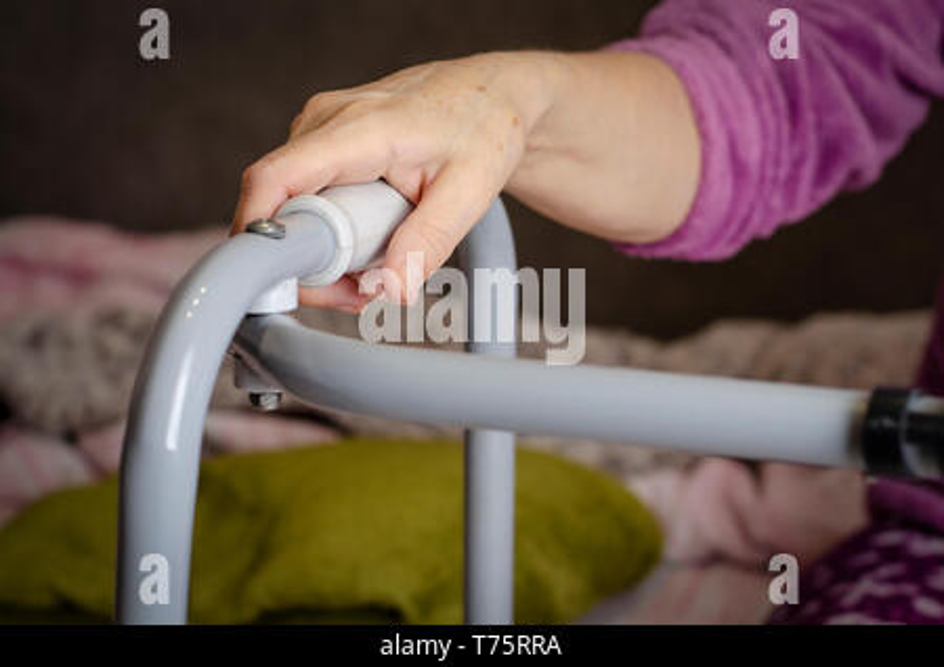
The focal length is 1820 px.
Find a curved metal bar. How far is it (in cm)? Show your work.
Position in the image: (187, 405)
Opposite edges: (120, 619), (288, 217)
Apparent span = √((288 - 120)² + (619 - 217)²) = 436 px
Real span ≈ 15.2 cm
Depth = focal length · real span / apparent span = 1820 · 15.2 / 436 = 63.4 cm
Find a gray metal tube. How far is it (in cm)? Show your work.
Position in the image: (563, 397)
Opposite edges: (236, 340), (859, 428)
Apparent span = √((859 - 236)² + (428 - 340)²) = 629 px
Real span ≈ 22.4 cm
Depth = focal length · real span / apparent span = 1820 · 22.4 / 629 = 64.8 cm
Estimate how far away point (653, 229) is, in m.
1.03
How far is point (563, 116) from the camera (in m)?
0.90
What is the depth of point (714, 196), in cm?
104.0
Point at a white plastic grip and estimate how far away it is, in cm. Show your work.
Position in the image: (351, 225)
Opposite edges: (298, 280), (397, 191)
Apparent span = √((397 - 298)² + (280 - 191)²) = 133 px
Real span ≈ 5.3 cm
Depth = focal length · real span / apparent span = 1820 · 5.3 / 133 = 72.5 cm
